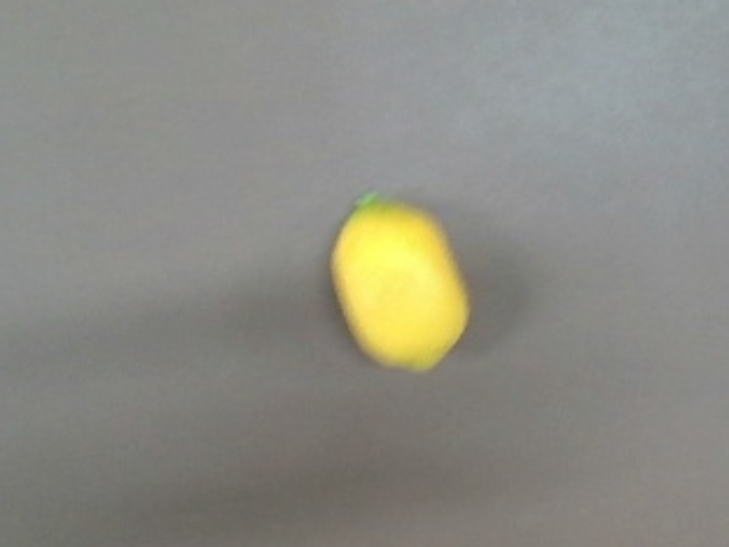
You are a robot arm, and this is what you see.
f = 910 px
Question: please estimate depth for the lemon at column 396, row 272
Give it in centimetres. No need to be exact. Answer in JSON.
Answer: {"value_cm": 44}

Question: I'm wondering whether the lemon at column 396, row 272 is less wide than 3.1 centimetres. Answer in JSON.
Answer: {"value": false}

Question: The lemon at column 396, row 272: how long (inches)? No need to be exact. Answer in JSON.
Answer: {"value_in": 4}

